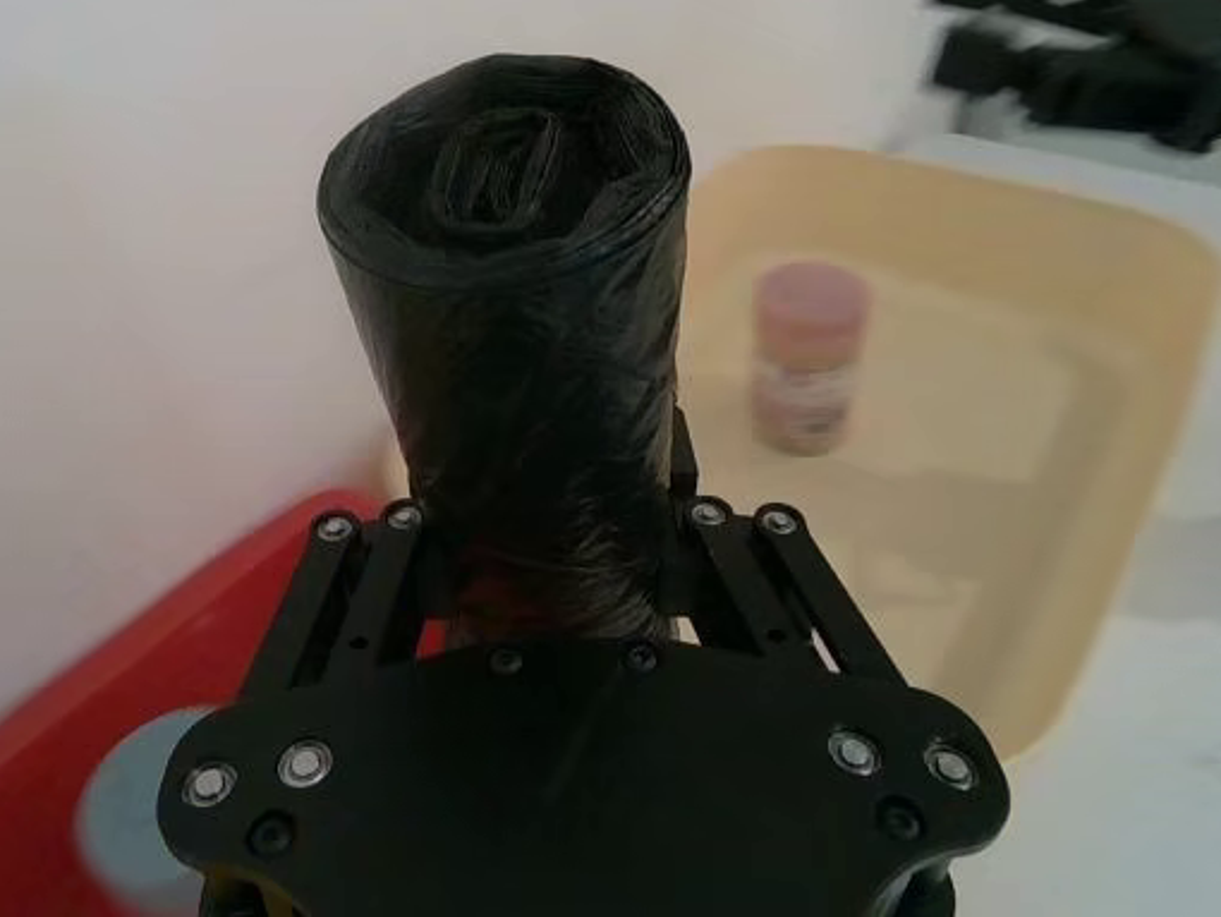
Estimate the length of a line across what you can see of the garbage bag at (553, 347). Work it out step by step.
True span ≈ 4.1 cm
Opposite edges: (365, 347), (676, 347)
Span in the image = 676 - 365 = 311 px
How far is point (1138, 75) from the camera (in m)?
0.25
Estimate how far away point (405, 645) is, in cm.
14.2
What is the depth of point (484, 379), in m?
0.12
